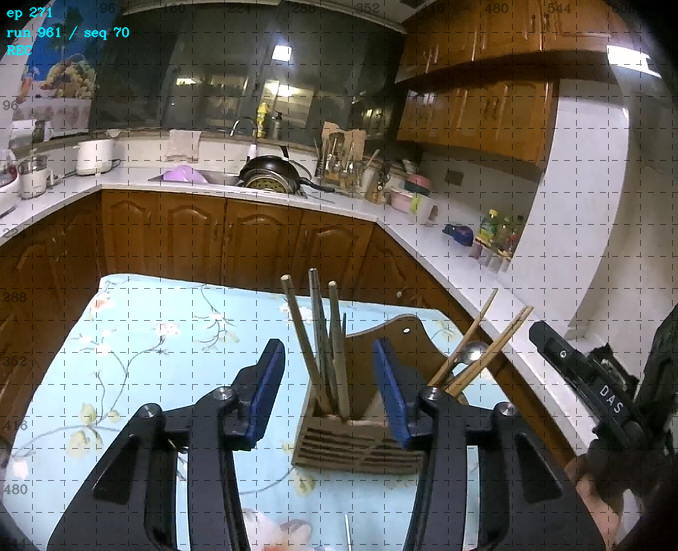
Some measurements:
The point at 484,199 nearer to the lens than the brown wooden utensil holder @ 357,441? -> no
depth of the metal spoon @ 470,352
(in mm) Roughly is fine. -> 228
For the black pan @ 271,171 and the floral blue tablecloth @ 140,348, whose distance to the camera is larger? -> black pan
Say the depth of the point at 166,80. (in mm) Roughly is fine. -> 1178
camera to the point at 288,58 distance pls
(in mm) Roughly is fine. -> 1310
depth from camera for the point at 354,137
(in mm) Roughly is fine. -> 1375
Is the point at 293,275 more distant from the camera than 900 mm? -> yes
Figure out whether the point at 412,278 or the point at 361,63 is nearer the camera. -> point at 412,278
